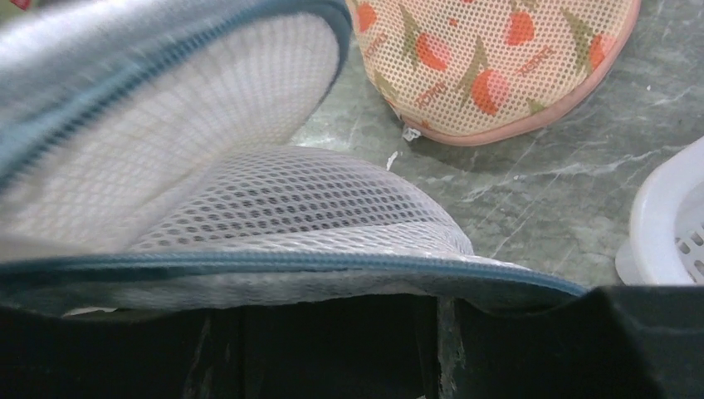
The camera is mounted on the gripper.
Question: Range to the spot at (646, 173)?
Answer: Maybe 23.3 cm.

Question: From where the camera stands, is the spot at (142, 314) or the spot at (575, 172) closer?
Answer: The spot at (142, 314) sits closer.

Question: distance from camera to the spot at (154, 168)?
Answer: Somewhere near 7.9 cm.

